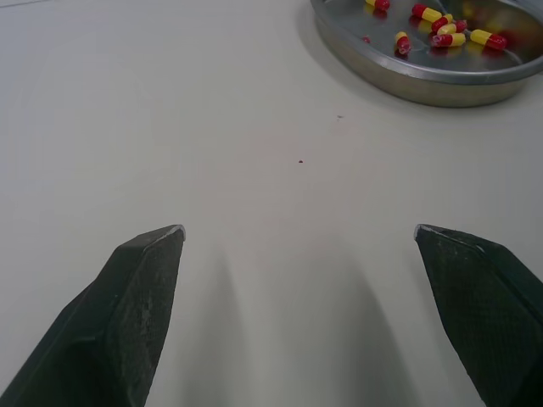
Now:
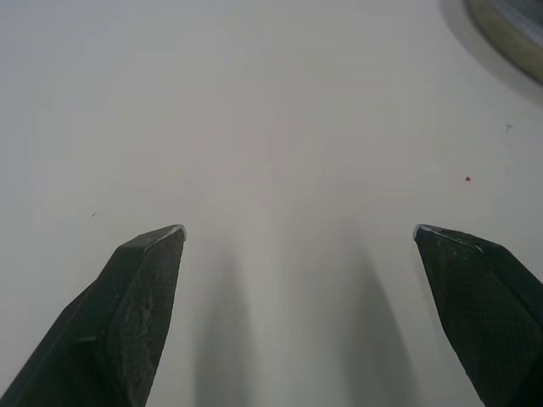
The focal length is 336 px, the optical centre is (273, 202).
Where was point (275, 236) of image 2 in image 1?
[115, 206]
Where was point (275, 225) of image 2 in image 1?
[116, 196]
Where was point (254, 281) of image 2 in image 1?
[90, 246]
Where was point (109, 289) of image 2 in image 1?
on the gripper
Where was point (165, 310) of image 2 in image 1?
on the gripper
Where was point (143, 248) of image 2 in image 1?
on the gripper
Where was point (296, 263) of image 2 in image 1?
[132, 227]
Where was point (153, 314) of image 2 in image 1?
on the gripper
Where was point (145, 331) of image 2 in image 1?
on the gripper
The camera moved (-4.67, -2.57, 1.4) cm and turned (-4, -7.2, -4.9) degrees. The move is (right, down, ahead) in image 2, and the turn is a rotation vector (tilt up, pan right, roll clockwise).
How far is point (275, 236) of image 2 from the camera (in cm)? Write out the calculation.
Same point in image 1: (115, 206)
Lens distortion: small
Corrected for the turn = (115, 206) rotated by (4, 7.2, 4.9) degrees = (165, 172)
Shift in x = 165 − 275 = -110 px
Pixels from centre = 165 − 273 = -108 px
Depth = (focal length × move right − pixels from centre × move ahead) ÷ shift = (336 × (-4.67) − (-108) × 1.4) ÷ (-110) = (-1569.12 − (-151.2)) ÷ (-110) = -1417.92 ÷ (-110) = 12.9 cm
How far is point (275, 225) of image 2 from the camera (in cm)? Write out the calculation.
Same point in image 1: (116, 196)
Lens distortion: small
Corrected for the turn = (116, 196) rotated by (4, 7.2, 4.9) degrees = (166, 162)
Shift in x = 166 − 275 = -109 px
Pixels from centre = 166 − 273 = -107 px
Depth = (focal length × move right − pixels from centre × move ahead) ÷ shift = (336 × (-4.67) − (-107) × 1.4) ÷ (-109) = (-1569.12 − (-149.8)) ÷ (-109) = -1419.32 ÷ (-109) = 13.0 cm
